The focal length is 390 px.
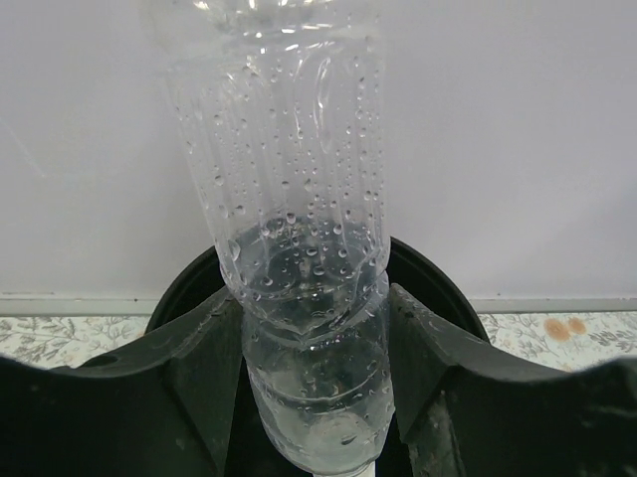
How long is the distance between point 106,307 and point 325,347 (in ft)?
1.660

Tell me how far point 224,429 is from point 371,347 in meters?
0.055

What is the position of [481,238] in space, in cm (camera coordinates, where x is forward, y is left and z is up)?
(50.7, -21.2, 0.4)

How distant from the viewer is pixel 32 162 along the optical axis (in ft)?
1.161

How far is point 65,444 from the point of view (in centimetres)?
4.9

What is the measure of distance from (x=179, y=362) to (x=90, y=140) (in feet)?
1.103

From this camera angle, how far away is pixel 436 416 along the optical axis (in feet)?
0.267

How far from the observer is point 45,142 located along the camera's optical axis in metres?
0.338

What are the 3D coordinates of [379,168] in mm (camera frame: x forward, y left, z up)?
(379, -58, 72)

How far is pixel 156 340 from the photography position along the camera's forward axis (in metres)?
0.089

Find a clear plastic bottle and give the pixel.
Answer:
(304, 248)

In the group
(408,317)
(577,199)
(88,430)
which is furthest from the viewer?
(577,199)

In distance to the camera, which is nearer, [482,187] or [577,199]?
[482,187]

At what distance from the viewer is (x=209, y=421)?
0.099 m

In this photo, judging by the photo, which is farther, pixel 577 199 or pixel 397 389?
pixel 577 199

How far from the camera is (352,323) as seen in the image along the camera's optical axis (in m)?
0.132

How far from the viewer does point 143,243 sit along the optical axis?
460mm

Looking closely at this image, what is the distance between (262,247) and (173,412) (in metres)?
0.060
